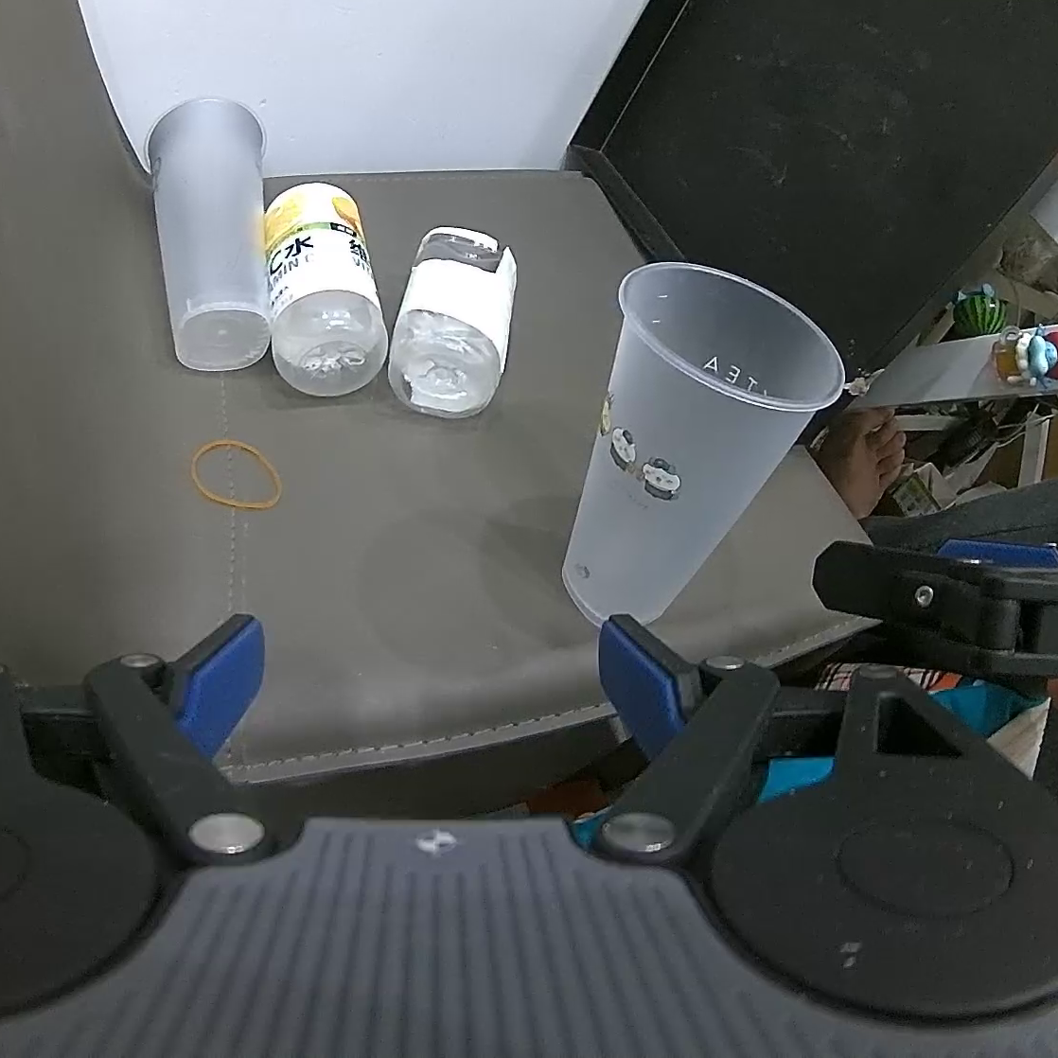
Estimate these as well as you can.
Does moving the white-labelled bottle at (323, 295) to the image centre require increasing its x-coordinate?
Yes.

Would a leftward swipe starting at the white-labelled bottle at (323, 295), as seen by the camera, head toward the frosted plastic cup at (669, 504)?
No.

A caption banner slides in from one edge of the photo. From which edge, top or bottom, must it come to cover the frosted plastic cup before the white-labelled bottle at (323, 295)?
Bottom.

